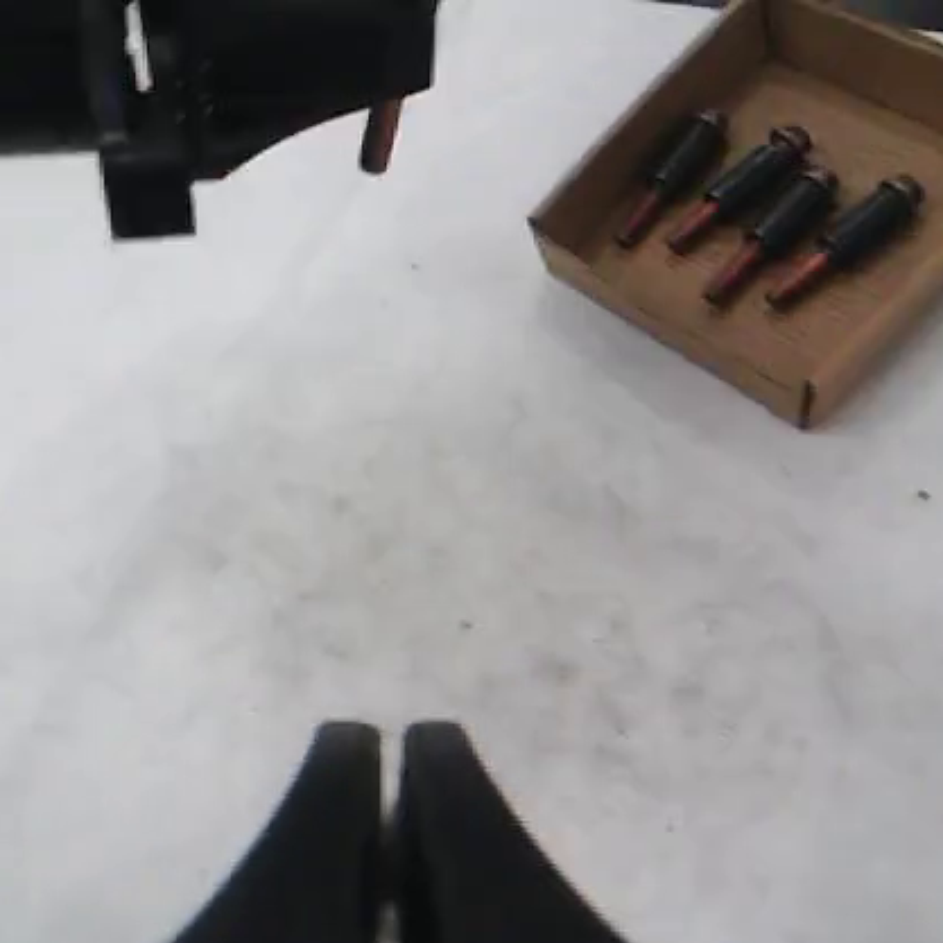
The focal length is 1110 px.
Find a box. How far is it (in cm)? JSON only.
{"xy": [887, 100], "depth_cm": 49.2}
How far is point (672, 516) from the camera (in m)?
0.454
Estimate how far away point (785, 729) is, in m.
0.409
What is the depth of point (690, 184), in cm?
51.3
